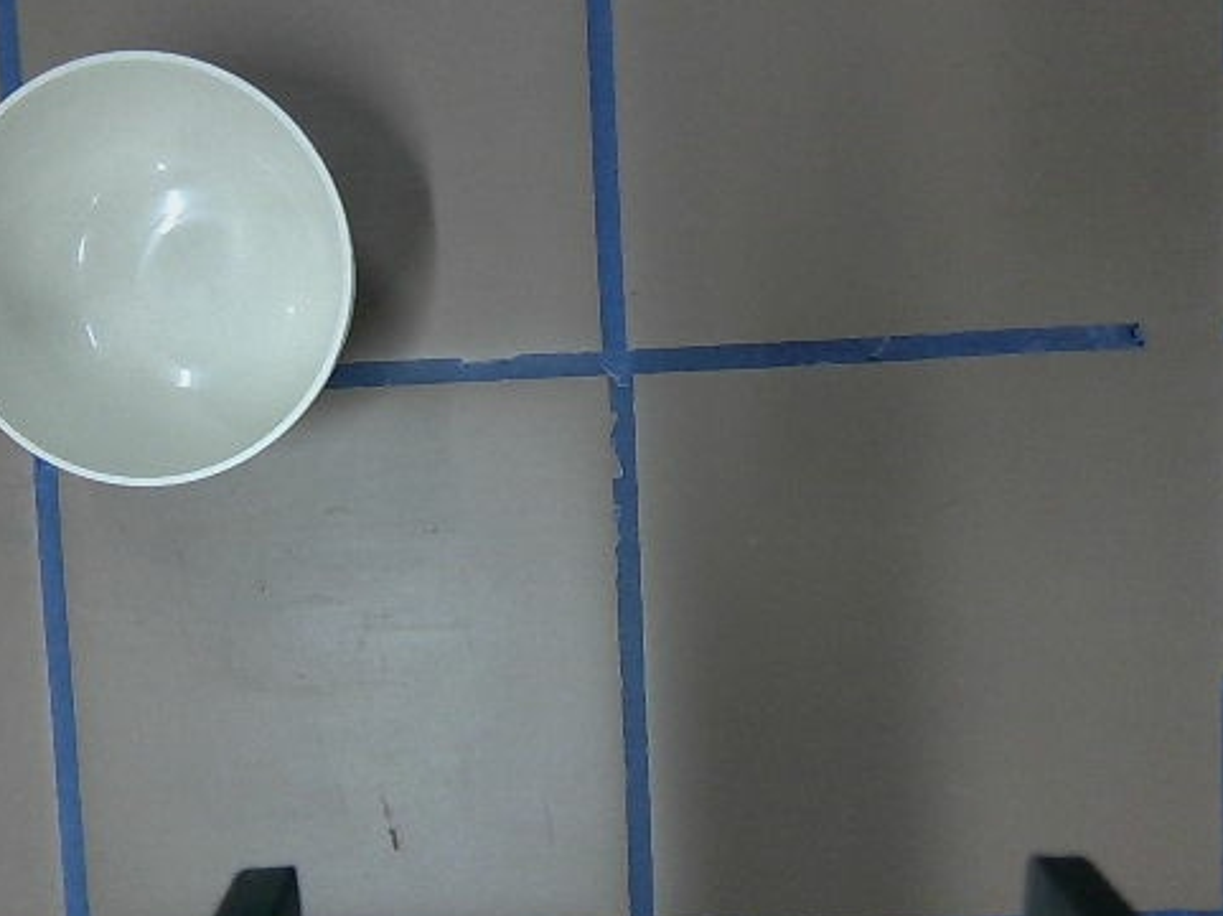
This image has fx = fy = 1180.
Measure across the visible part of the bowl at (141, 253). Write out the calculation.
Real size ≈ 15.3 cm
Opposite edges: (142, 52), (142, 484)
Size in the image = 484 - 52 = 432 px
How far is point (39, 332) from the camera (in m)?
0.455
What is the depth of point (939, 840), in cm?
48.1
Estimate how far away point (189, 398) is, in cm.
47.4
